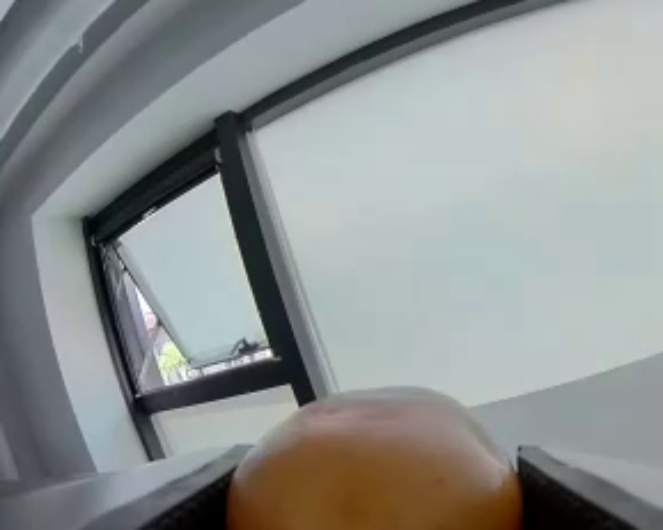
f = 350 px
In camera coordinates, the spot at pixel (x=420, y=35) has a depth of 913 mm.
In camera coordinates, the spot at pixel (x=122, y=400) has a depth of 1406 mm.
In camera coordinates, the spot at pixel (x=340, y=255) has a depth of 1095 mm.
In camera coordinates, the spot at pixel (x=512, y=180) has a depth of 886 mm.
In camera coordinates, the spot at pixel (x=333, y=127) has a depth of 1089 mm.
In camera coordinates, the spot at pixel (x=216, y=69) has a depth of 918 mm.
